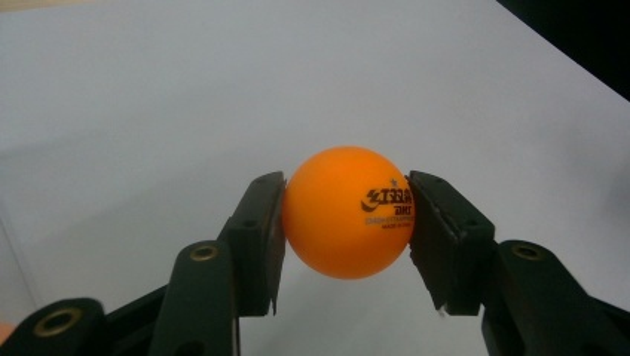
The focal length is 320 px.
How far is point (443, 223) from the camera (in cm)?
7.2
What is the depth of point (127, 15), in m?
0.24
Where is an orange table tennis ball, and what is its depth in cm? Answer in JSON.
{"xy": [348, 212], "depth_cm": 7.1}
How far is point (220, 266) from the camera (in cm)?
6.3
